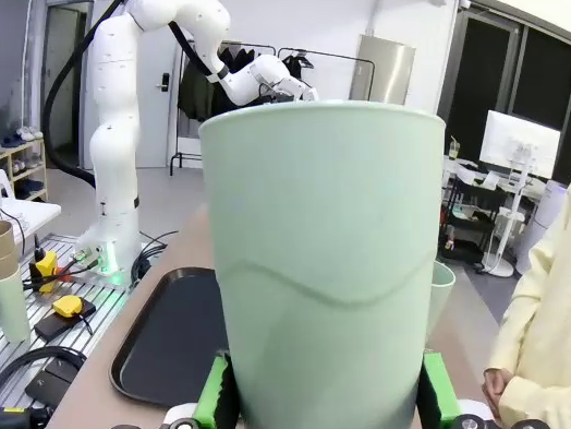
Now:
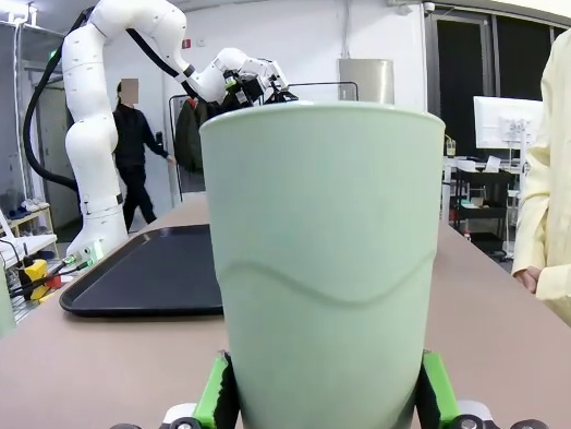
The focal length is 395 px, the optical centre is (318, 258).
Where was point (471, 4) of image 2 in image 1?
[506, 11]
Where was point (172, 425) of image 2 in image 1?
on the gripper
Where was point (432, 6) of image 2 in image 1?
[467, 3]
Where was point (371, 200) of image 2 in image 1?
moved
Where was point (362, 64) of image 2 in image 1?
[384, 45]
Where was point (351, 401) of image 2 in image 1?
moved
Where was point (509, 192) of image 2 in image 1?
[501, 210]
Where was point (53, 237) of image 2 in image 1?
[58, 209]
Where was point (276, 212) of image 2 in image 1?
moved
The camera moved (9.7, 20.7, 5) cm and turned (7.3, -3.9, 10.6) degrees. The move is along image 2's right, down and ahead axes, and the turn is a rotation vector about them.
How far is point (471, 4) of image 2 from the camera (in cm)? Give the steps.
Match in image 1: (506, 11)
Lens distortion: too large to triangulate
Estimated depth ≈ 350.6 cm
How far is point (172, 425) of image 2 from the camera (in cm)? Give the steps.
Match in image 1: it moves with the camera, so can't triangulate
Estimated depth ≈ 10.1 cm
